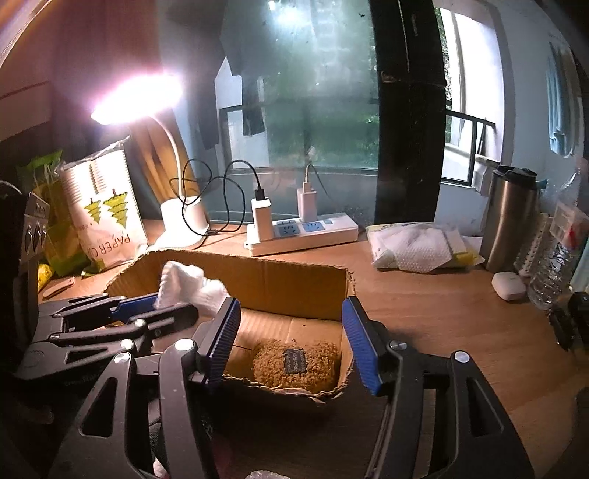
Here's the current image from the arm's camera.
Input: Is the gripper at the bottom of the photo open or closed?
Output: The gripper is open, with a wide gap between its fingers.
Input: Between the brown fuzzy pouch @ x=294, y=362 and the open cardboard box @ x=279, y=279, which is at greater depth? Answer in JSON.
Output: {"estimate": "open cardboard box"}
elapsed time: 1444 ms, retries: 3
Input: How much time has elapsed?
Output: The elapsed time is 1444 ms.
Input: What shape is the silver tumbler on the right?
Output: Tall and roughly cylindrical
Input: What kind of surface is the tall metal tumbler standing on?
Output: It is standing on a brown wooden tabletop.
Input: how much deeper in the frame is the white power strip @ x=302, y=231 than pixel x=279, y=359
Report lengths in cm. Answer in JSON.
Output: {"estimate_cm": 21.4}
